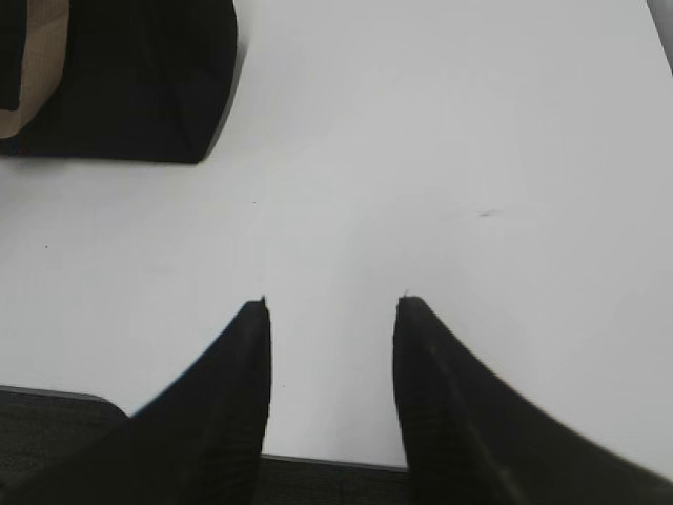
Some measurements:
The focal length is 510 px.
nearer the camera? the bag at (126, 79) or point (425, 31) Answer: The bag at (126, 79).
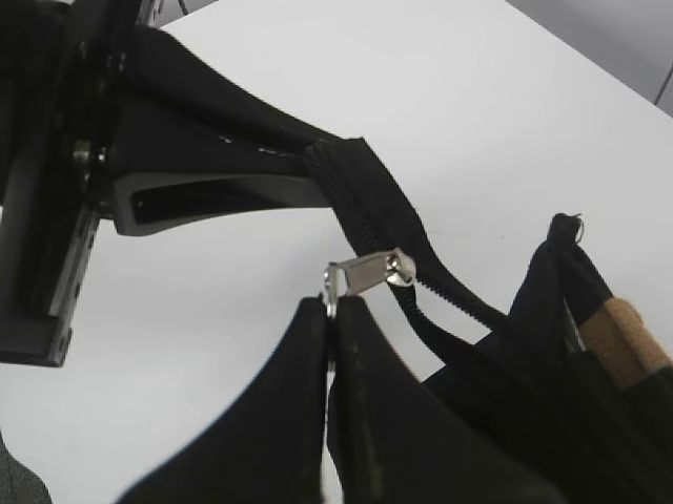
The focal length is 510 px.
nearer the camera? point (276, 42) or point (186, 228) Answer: Point (186, 228).
